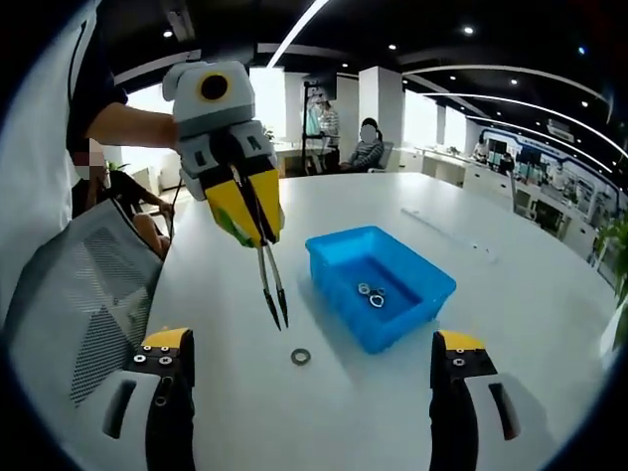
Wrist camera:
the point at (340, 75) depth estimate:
365 cm
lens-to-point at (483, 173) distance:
180 cm
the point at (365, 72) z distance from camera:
341 cm
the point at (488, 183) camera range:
174 cm
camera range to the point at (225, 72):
12 cm
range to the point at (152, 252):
30 cm
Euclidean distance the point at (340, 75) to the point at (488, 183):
381 cm
